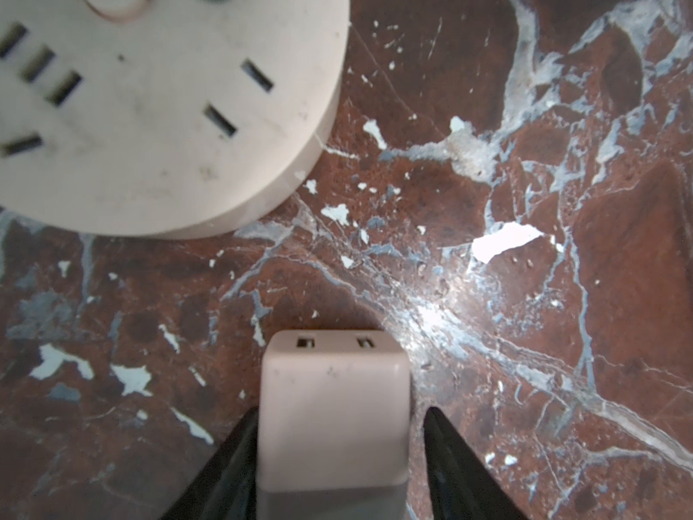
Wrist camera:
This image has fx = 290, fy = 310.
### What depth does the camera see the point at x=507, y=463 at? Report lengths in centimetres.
11.1

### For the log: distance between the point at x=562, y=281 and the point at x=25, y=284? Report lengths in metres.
0.179

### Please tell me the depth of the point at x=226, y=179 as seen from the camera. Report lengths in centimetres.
6.6

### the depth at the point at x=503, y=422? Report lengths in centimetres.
11.0

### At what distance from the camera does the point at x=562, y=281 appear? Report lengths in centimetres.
11.0

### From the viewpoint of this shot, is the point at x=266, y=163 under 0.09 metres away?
Yes.

